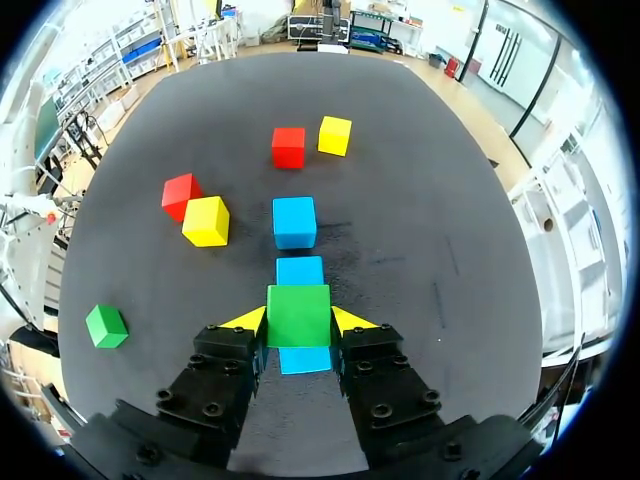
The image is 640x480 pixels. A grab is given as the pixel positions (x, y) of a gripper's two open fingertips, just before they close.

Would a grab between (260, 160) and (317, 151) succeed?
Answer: Yes

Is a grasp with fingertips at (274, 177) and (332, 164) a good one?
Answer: No

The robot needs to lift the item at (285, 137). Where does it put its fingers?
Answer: [[265, 152], [314, 153]]

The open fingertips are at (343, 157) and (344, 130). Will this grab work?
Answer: Yes

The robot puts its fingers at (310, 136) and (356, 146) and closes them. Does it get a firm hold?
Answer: Yes

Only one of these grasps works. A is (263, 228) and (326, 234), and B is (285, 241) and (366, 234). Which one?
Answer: A

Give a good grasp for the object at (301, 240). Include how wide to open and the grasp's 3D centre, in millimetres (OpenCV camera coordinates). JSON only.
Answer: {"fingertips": [[262, 230], [326, 228]], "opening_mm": 52, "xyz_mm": [-9, -3, 170]}

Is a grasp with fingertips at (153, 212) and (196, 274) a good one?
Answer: No

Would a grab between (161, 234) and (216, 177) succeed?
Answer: Yes

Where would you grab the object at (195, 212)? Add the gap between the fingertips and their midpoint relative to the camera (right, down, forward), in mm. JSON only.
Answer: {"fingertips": [[193, 259], [203, 177]], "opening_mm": 87, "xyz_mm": [-98, -17, 174]}

